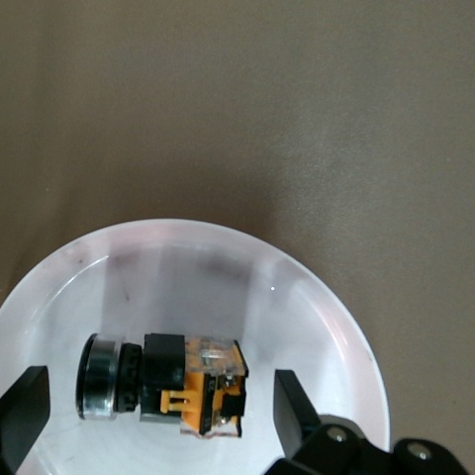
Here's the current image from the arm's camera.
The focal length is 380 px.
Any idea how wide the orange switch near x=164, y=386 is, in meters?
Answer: Just about 0.035 m.
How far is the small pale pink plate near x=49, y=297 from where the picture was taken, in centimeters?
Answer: Depth: 18.1 cm.
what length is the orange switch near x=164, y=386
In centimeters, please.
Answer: Around 6.6 cm, longest side.
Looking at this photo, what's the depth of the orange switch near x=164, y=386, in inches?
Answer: 5.8 in.
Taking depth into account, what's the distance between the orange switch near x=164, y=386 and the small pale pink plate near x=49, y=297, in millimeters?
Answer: Straight line: 72 mm.
